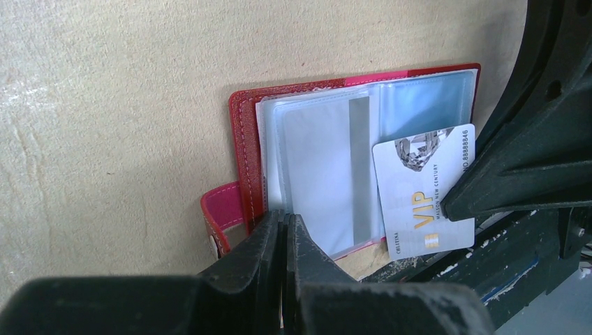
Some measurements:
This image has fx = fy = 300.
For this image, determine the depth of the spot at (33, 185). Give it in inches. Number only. 4.2
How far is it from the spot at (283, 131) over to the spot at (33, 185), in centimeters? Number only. 9.5
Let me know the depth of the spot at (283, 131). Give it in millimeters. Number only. 136
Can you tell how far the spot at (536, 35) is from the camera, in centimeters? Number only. 14.0
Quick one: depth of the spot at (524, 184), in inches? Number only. 6.2
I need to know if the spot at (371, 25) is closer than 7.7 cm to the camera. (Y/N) N
